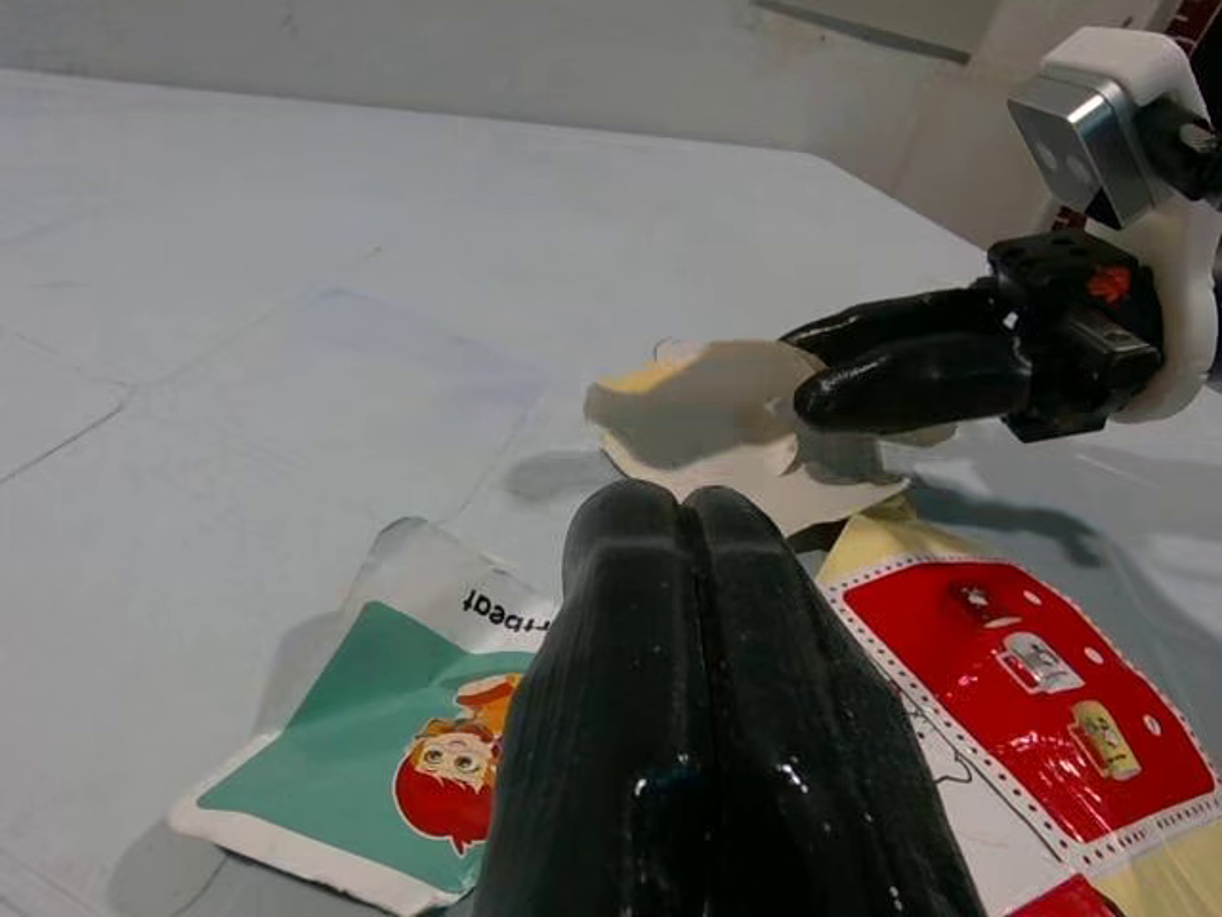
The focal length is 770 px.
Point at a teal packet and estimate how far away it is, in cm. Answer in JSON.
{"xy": [365, 755], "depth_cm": 14.5}
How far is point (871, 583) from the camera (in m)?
0.218
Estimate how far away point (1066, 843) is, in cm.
15.8
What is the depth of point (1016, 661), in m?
0.198
